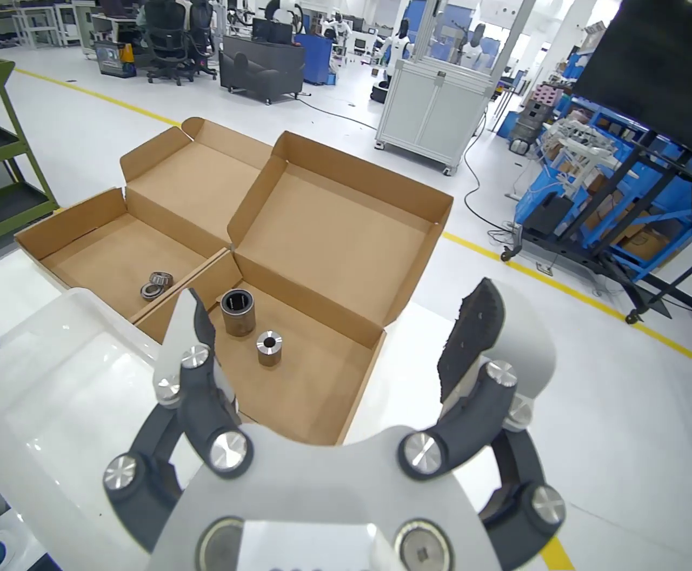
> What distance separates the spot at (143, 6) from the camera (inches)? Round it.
The distance from the camera to the spot at (143, 6) is 92 inches.
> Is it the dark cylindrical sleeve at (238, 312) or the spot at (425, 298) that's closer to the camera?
Of the spot at (425, 298) and the dark cylindrical sleeve at (238, 312), the one nearer the lens is the dark cylindrical sleeve at (238, 312).
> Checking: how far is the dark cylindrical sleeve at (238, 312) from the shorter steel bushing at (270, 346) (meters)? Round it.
distance from the dark cylindrical sleeve at (238, 312) to the shorter steel bushing at (270, 346) is roughly 0.07 meters
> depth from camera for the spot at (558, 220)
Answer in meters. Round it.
From where the picture was taken, the spot at (558, 220) is about 1.65 meters away.
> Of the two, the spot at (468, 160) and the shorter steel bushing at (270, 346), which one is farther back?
As for the spot at (468, 160) and the shorter steel bushing at (270, 346), the farther away is the spot at (468, 160).
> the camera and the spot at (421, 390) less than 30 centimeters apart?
No.
